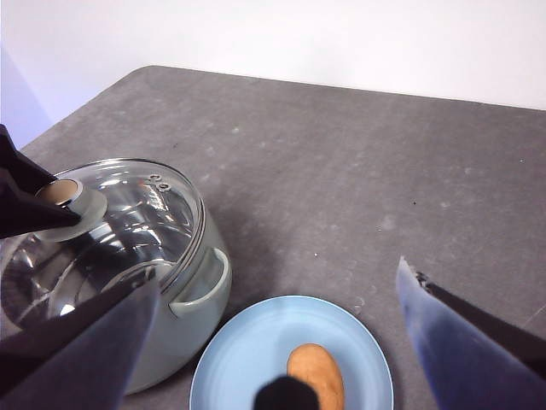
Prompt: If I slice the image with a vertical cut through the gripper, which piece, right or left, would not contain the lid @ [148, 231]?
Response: right

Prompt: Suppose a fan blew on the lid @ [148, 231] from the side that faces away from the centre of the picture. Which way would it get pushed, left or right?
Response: right

